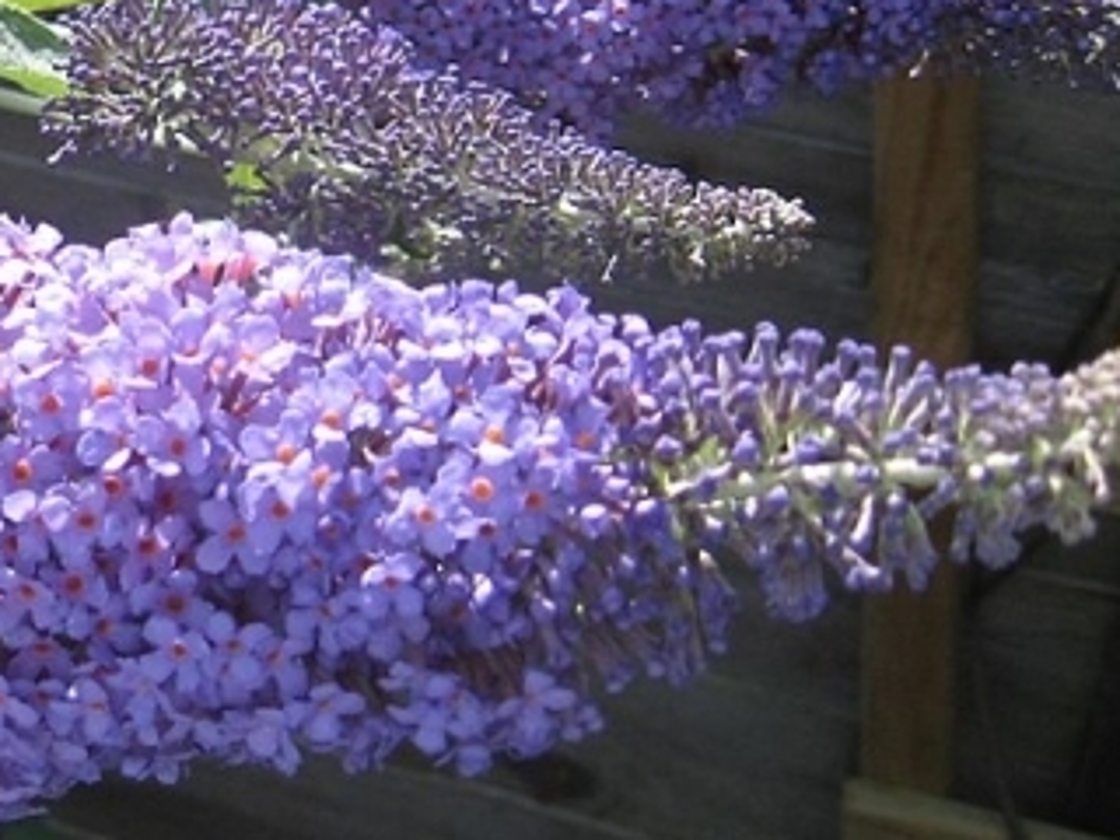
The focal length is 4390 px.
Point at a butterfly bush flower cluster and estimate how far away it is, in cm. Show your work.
Location: (390, 148)
Endpoints: (75, 50), (789, 253)
Size in the image = √((789 − 75)² + (253 − 50)²) = 742 px
Actual size ≈ 10.5 cm
Distance from the camera = focal length × actual size ÷ size in the image = 4390 × 10.5 ÷ 742 = 62.1 cm
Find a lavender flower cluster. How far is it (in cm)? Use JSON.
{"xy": [57, 505], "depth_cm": 52.6}
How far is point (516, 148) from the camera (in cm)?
61.2
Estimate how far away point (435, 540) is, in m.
0.523
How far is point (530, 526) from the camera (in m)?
0.525
